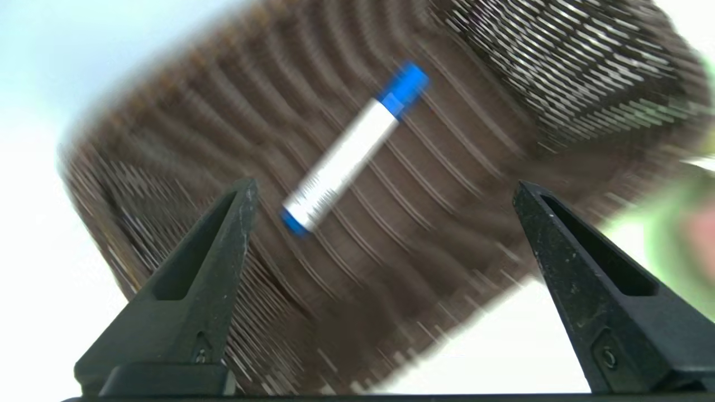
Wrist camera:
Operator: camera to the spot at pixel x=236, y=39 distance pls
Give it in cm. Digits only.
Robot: 19.4
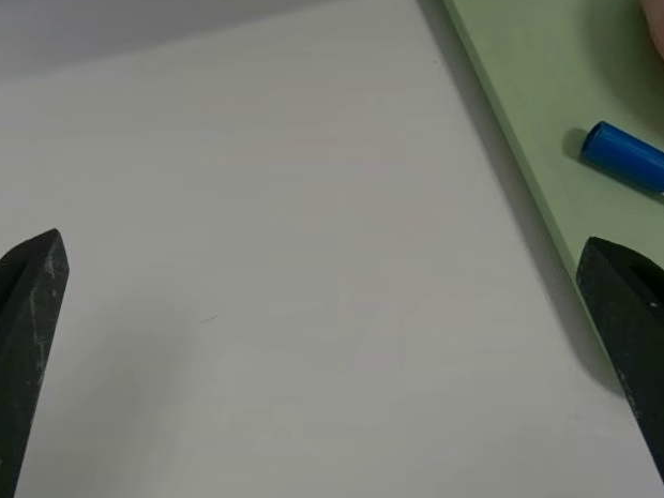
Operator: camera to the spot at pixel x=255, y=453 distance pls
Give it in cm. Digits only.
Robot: 25.8
